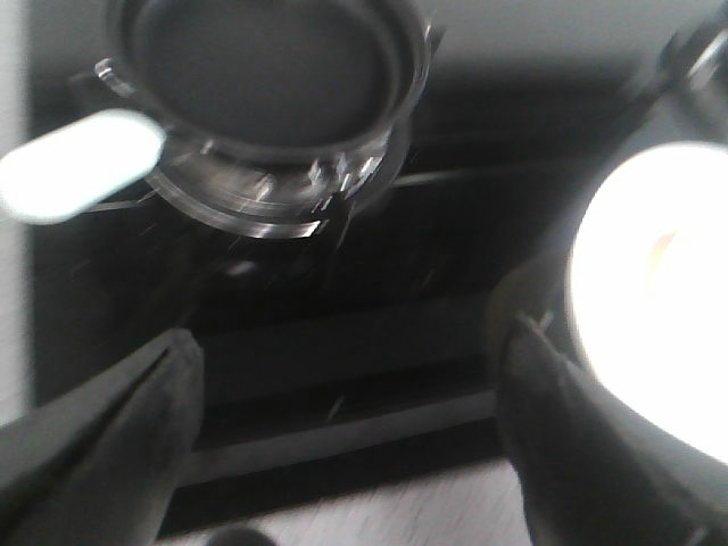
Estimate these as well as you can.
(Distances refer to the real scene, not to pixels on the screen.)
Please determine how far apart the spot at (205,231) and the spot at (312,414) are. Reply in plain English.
12.3 centimetres or so.
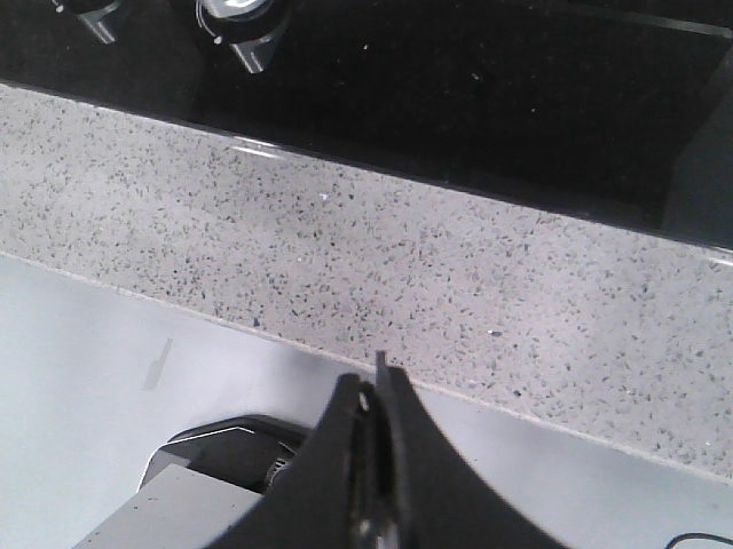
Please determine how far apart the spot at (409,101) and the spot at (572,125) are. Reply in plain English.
7.2 centimetres or so.
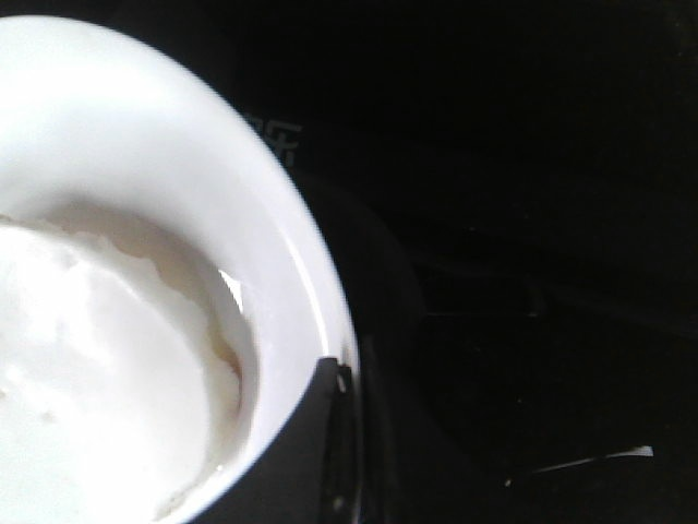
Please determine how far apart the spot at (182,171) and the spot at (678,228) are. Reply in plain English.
13.9 centimetres or so.
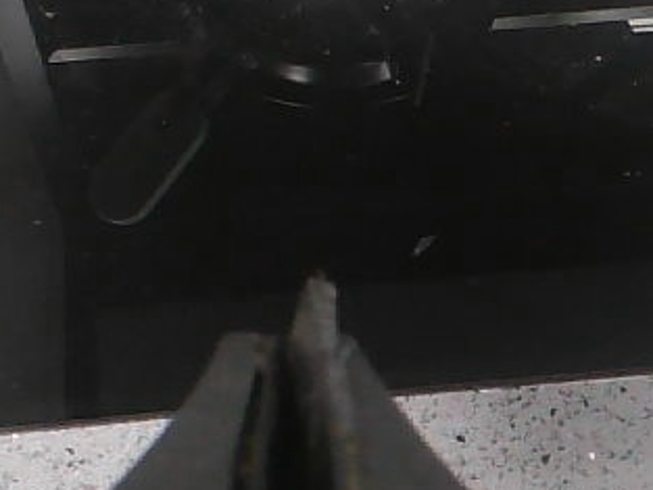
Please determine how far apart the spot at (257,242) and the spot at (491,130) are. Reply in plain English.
9.0 centimetres or so.
